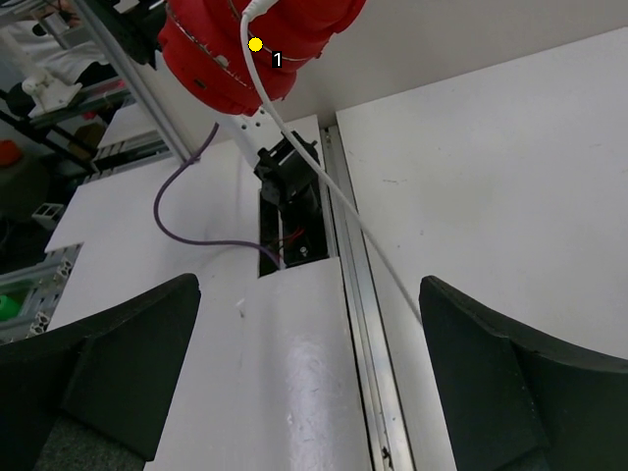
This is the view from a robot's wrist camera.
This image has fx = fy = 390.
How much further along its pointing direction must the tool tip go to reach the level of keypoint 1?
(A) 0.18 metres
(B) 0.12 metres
B

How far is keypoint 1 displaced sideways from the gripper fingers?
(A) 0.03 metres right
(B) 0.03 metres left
B

